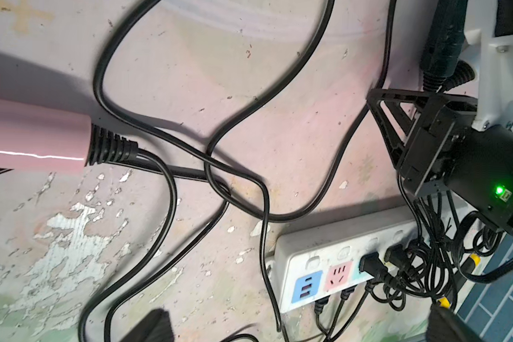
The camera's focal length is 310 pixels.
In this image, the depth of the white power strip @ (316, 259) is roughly 31.9 cm.
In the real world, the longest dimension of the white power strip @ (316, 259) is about 18.6 cm.
